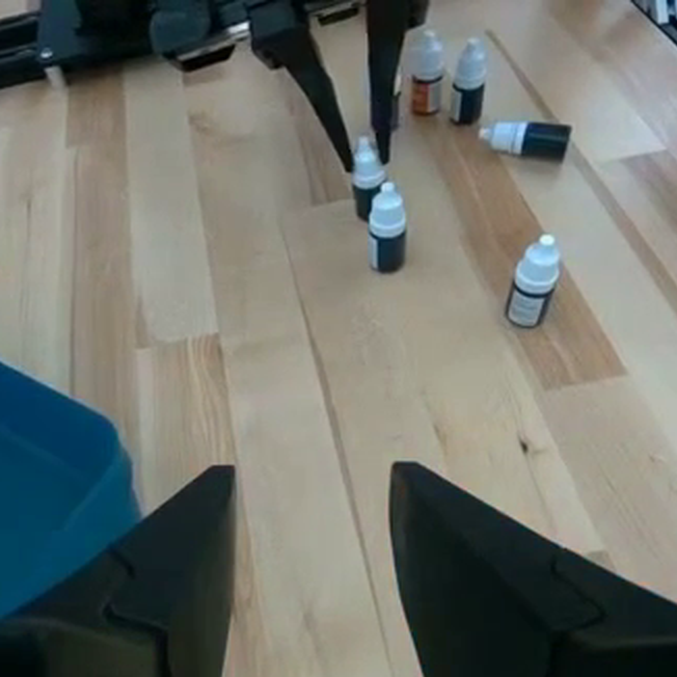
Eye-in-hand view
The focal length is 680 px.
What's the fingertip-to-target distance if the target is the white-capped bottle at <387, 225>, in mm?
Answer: The straight-line distance between the gripper tips and the white-capped bottle at <387, 225> is 244 millimetres.
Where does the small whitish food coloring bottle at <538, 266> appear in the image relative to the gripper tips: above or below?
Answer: In the image, the small whitish food coloring bottle at <538, 266> is above the gripper tips.
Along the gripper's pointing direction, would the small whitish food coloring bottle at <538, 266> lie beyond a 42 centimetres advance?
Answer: no
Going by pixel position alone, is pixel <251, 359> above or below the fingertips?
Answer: In the camera image, pixel <251, 359> is above the fingertips.
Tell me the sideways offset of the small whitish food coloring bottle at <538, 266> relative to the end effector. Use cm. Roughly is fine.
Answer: Laterally, the small whitish food coloring bottle at <538, 266> lies away from the gripper tips by 11 centimetres to the right.
